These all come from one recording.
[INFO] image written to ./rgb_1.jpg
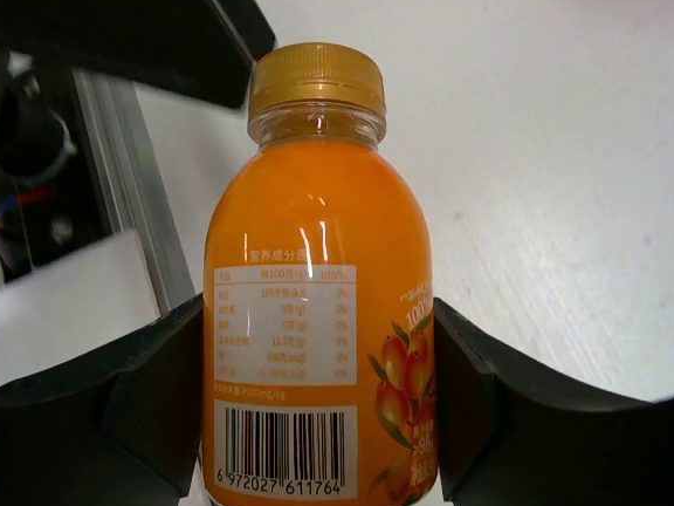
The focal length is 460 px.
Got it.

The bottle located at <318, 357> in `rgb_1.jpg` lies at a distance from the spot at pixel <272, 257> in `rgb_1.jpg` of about 25 mm.
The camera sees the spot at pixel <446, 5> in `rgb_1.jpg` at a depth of 373 mm.
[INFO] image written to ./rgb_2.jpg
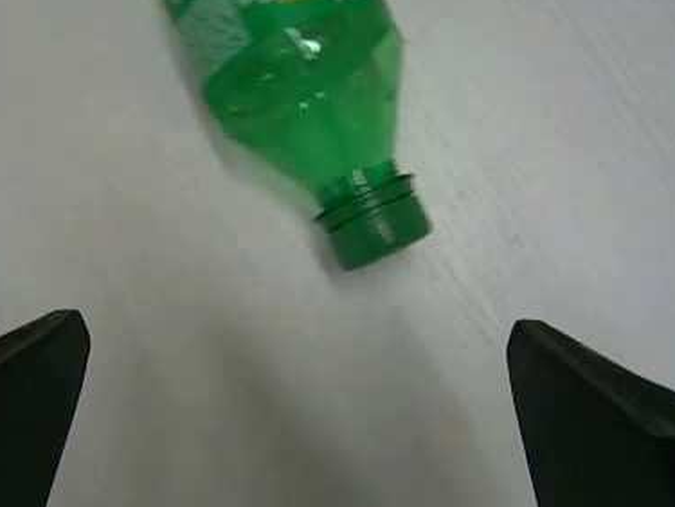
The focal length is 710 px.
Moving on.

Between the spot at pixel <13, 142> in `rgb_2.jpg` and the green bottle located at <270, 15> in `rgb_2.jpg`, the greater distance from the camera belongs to the spot at pixel <13, 142> in `rgb_2.jpg`.
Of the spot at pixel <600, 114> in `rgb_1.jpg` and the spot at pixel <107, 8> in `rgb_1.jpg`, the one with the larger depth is the spot at pixel <600, 114> in `rgb_1.jpg`.
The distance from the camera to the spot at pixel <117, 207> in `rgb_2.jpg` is 241 mm.
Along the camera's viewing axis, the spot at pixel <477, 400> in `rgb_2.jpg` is 234 mm out.
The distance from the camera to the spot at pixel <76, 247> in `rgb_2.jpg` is 240 mm.
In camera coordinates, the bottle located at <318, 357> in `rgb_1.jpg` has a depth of 102 mm.
